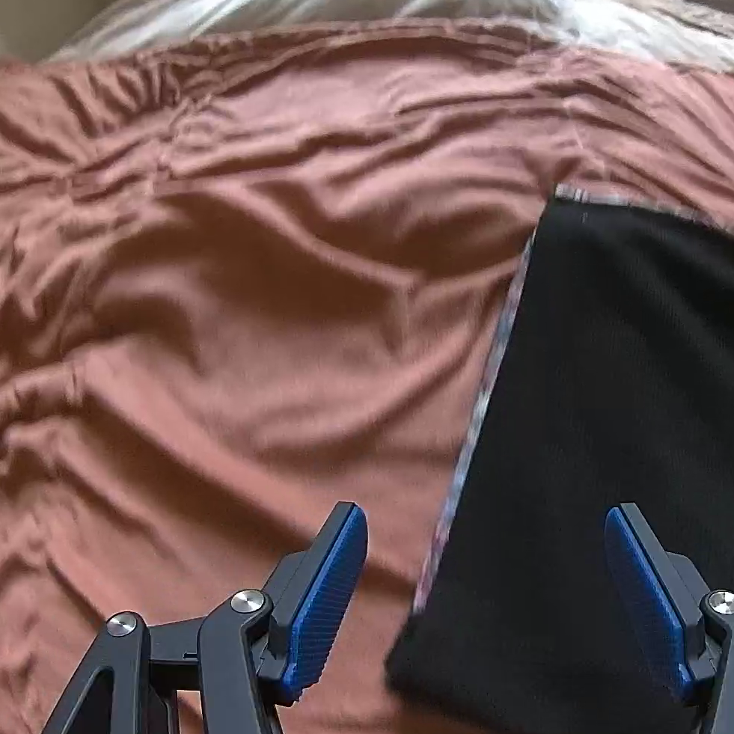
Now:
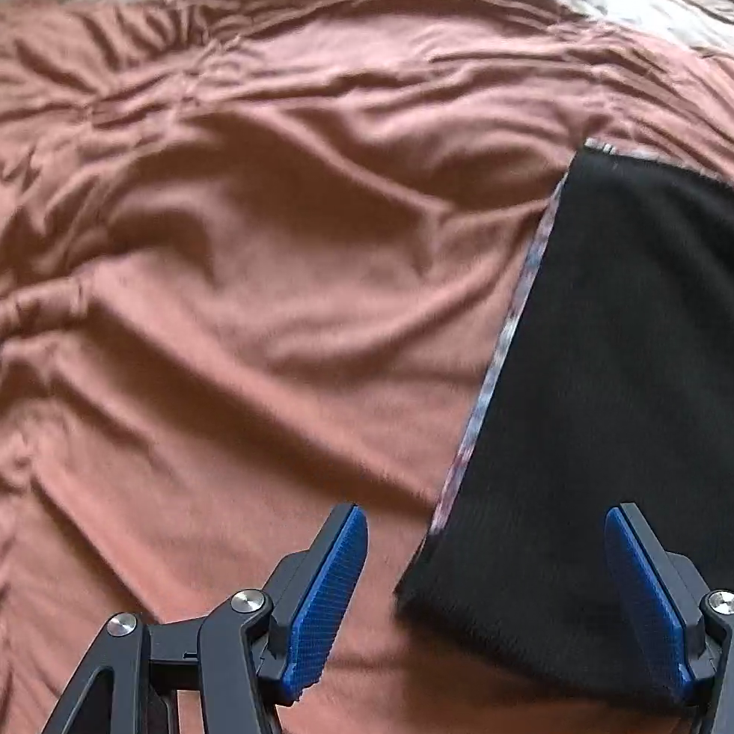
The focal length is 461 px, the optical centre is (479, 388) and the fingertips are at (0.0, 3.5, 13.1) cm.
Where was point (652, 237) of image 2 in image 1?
[625, 289]
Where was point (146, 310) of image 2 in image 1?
[136, 399]
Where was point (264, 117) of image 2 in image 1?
[232, 195]
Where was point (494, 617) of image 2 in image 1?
[480, 678]
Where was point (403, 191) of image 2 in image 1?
[372, 266]
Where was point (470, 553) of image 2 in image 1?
[453, 625]
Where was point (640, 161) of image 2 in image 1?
[612, 207]
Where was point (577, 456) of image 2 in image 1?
[551, 529]
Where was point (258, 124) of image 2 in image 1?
[227, 203]
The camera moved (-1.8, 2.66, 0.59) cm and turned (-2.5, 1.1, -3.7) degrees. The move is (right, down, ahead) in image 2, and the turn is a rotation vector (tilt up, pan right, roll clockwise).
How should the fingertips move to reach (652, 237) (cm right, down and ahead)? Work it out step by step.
Match in image 1: (625, 289)
Lens distortion: too large to triangulate
Depth ≈ 24.3 cm
Right of the camera ≈ 10.0 cm
Down from the camera ≈ -8.7 cm
From the fingertips = (right, down, depth) - fingertips = (10.0, -8.7, 24.3) - (0.0, 3.5, 13.1) = (10.0, -12.2, 11.2) cm
Between the fingers? no
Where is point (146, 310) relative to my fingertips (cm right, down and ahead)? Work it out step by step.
Match in image 1: (136, 399)
Lens distortion: too large to triangulate
Depth ≈ 19.5 cm
Right of the camera ≈ -17.7 cm
Down from the camera ≈ -4.2 cm
From the fingertips = (right, down, depth) - fingertips = (-17.7, -4.2, 19.5) - (0.0, 3.5, 13.1) = (-17.7, -7.7, 6.4) cm
Between the fingers? no
